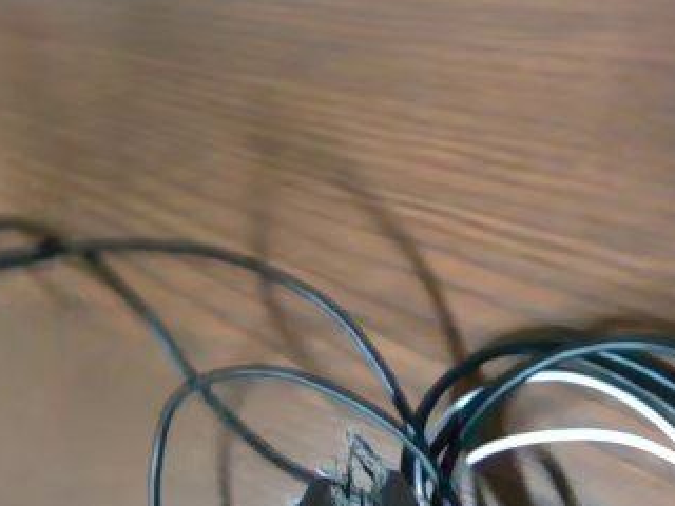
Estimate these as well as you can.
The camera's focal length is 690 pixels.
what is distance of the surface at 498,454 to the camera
243 mm.

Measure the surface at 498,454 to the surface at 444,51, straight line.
165 mm.

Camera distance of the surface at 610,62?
259 mm.

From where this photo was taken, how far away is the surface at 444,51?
291 mm.

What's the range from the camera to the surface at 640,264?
238 mm.

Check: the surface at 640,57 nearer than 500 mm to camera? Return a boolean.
True

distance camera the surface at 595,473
228 mm.

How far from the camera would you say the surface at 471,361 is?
253 mm.

